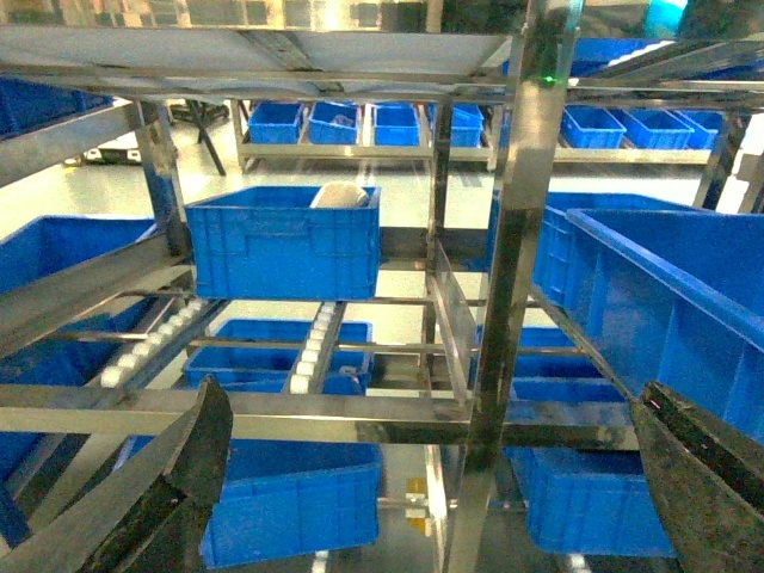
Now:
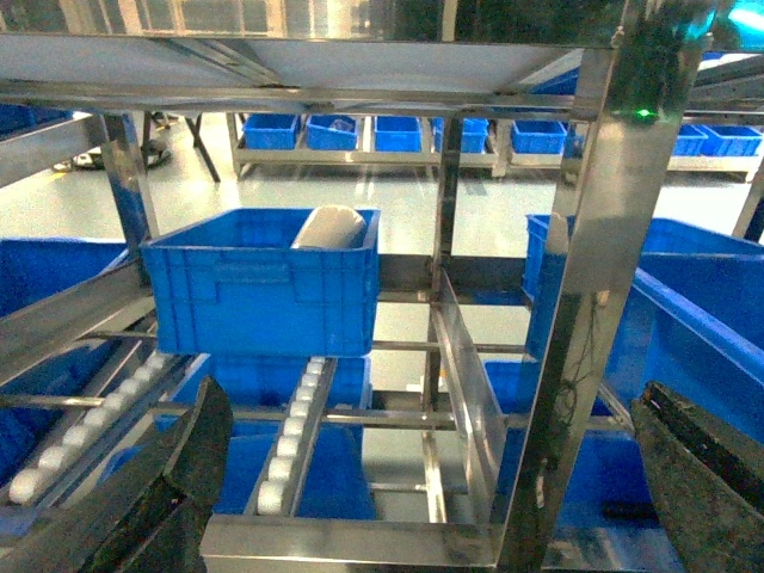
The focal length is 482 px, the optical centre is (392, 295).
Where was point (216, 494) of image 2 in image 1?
on the gripper
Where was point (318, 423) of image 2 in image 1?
[331, 349]
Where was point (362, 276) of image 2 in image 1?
[367, 232]
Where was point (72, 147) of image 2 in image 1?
[115, 129]
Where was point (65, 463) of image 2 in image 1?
[136, 367]
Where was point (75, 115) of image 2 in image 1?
[117, 102]
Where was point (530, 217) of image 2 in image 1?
hidden
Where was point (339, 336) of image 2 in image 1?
[348, 282]
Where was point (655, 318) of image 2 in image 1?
[600, 253]
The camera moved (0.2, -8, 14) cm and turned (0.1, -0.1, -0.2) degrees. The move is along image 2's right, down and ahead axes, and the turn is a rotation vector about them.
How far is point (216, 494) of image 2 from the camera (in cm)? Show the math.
Same point in image 1: it moves with the camera, so can't triangulate
Estimated depth: about 9.1 cm
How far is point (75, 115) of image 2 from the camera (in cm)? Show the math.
Same point in image 1: (117, 102)
Lens distortion: small
With the camera's turn undone = (117, 102) rotated by (-0.1, 0.1, 0.2) degrees = (119, 102)
Disparity in x = 119 - 75 = 44 px
Pixels from centre = 119 - 392 = -273 px
Depth = (focal length * move right - pixels from centre * move ahead) / disparity = (482 * 0.2 - (-273) * 14) / 44 = (96.4 - (-3822)) / 44 = 3918.4 / 44 = 89.1 cm
